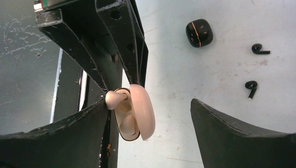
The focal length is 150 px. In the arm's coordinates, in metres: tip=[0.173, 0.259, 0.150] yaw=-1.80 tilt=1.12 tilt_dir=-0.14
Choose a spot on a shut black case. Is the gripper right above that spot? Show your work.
Shut black case: at (199, 32)
Spot straight below the gripper: (163, 110)
Gap right in the picture ≈ 0.073 m
Gap up in the picture ≈ 0.138 m
Picture right, in the arm's axes = (cos(yaw), sin(yaw)) = (cos(-1.80), sin(-1.80)) = (-0.227, -0.974)
Picture up, in the arm's axes = (-sin(yaw), cos(yaw)) = (0.974, -0.227)
Move = gap right · picture right + gap up · picture up = 0.073 · (-0.227, -0.974) + 0.138 · (0.974, -0.227) = (0.118, -0.102) m
New position = tip + move = (0.173, 0.259) + (0.118, -0.102) = (0.291, 0.157) m
Distance to move = √(0.118² + (-0.102)²) = 0.156 m
Lined up (within 0.02 m)? 0.156 ≥ 0.02, so no
